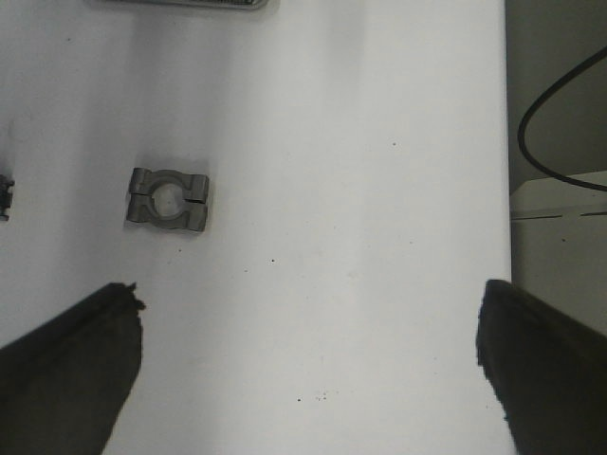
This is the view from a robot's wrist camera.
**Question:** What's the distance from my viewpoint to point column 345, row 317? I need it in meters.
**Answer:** about 0.313 meters

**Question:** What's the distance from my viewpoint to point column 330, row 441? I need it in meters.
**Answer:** about 0.298 meters

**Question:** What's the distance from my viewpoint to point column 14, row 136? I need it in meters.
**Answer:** about 0.336 meters

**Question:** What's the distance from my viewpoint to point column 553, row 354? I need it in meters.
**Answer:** about 0.079 meters

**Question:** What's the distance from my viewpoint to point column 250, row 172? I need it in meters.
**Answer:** about 0.333 meters

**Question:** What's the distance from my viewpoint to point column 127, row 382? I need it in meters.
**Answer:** about 0.097 meters

